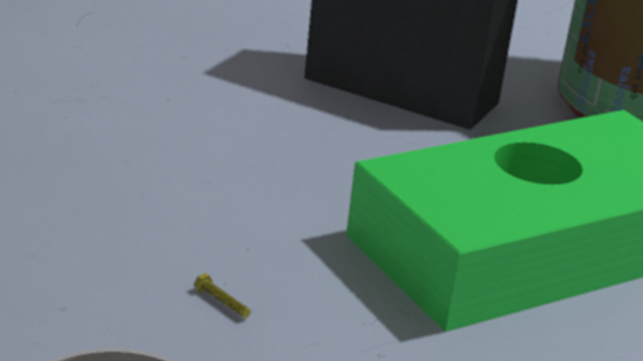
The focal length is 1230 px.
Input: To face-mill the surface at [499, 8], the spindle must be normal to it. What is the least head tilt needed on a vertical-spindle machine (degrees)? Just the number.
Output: 89
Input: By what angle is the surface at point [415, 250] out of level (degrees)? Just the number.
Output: 90
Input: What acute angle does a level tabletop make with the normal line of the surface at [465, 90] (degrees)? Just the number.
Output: 0
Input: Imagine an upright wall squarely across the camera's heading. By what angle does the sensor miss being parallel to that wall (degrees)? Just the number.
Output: 29
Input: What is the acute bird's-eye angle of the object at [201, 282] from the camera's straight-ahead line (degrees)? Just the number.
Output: 48
